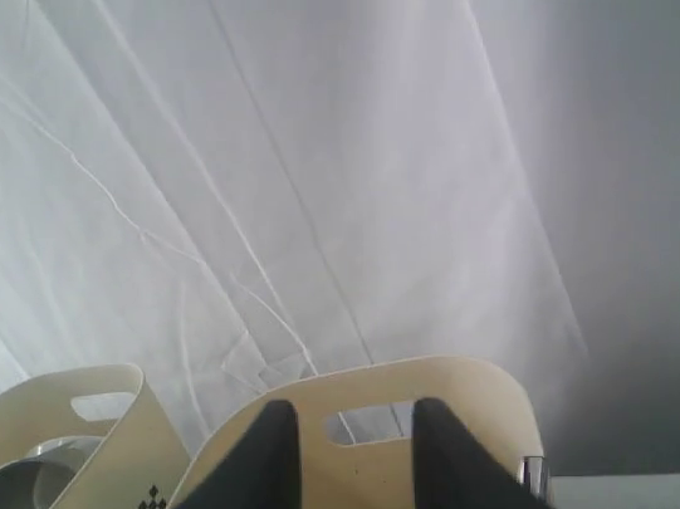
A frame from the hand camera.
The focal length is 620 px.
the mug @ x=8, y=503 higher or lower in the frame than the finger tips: Lower.
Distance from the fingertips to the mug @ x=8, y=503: 41 centimetres.
